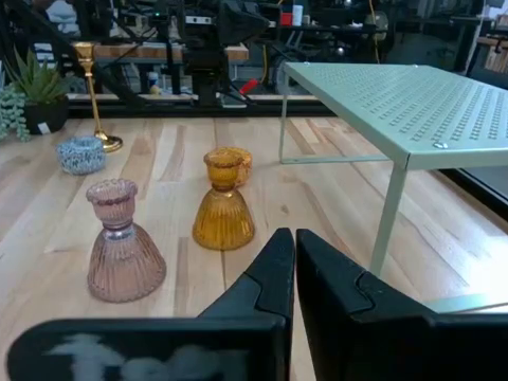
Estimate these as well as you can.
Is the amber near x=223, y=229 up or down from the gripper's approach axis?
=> down
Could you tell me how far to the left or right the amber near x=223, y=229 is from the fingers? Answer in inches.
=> left by 2.3
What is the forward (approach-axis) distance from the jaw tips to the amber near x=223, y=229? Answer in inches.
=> 8.9
